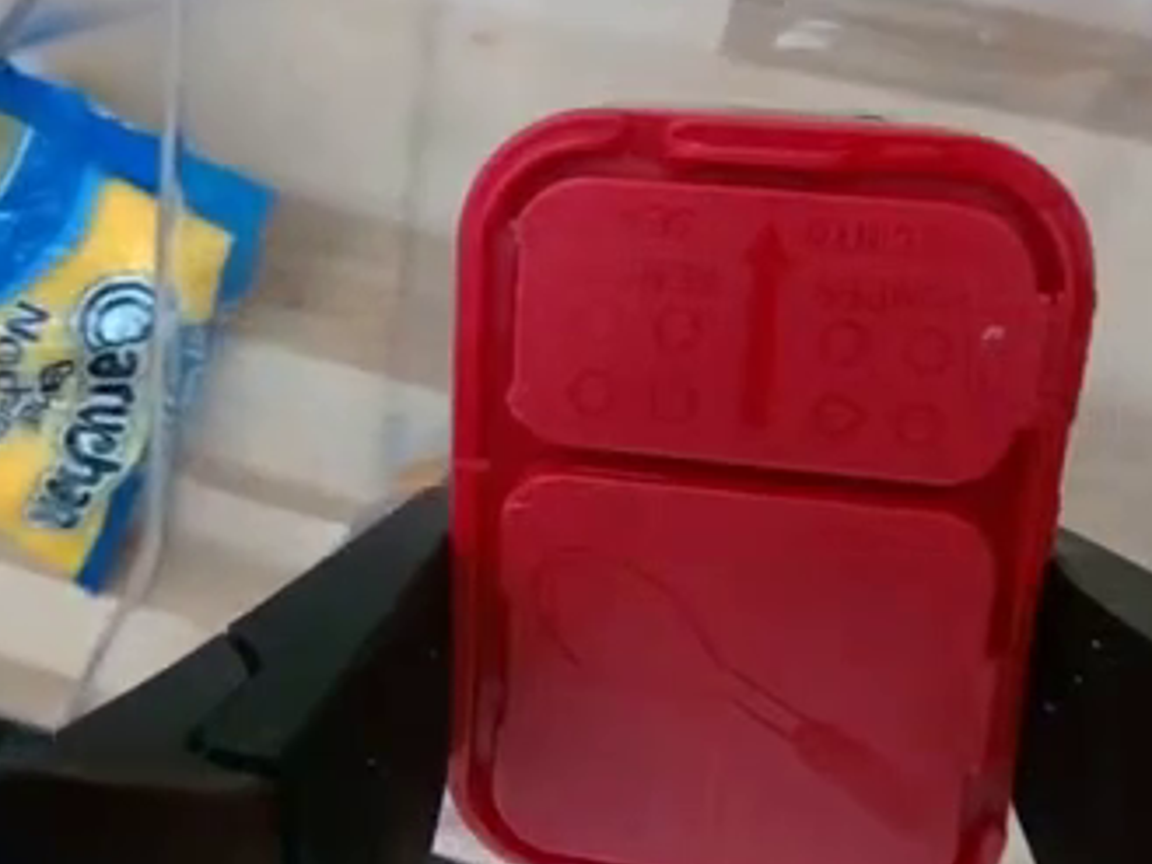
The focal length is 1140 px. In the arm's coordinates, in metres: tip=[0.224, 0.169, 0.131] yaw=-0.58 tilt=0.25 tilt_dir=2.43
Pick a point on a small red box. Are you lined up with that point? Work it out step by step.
Small red box: at (768, 351)
Spot straight below the gripper: (726, 543)
Gap right in the picture ≈ 0.005 m
Gap up in the picture ≈ 0.025 m
Picture right, in the arm's axes = (cos(yaw), sin(yaw)) = (cos(-0.58), sin(-0.58)) = (0.836, -0.548)
Picture up, in the arm's axes = (-sin(yaw), cos(yaw)) = (0.548, 0.836)
Move = gap right * picture right + gap up * picture up = 0.005 * (0.836, -0.548) + 0.025 * (0.548, 0.836) = (0.018, 0.018) m
Target = tip + move = (0.224, 0.169) + (0.018, 0.018) = (0.242, 0.187) m
Distance to move = sqrt(0.018^2 + 0.018^2) = 0.025 m
Lined up (within 0.02 m)? 0.025 >= 0.02, so no
